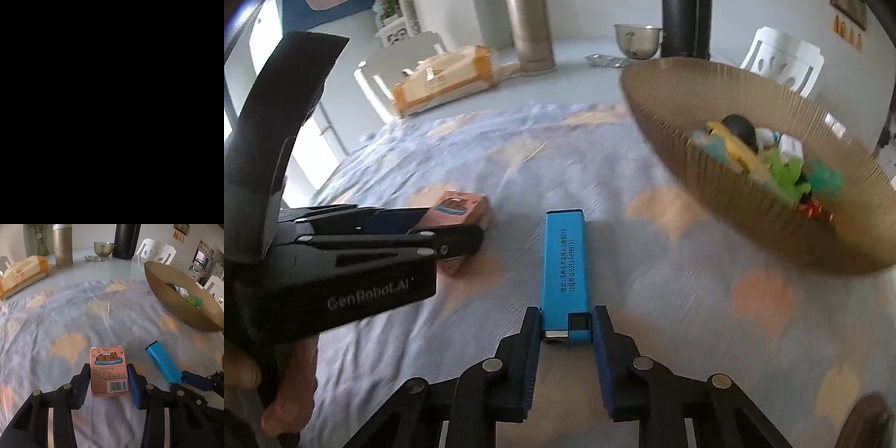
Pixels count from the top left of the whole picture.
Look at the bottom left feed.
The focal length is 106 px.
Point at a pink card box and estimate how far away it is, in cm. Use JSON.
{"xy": [110, 372], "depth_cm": 9.9}
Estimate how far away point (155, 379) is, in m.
0.126
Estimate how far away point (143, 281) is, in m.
0.274
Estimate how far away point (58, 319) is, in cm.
16.4
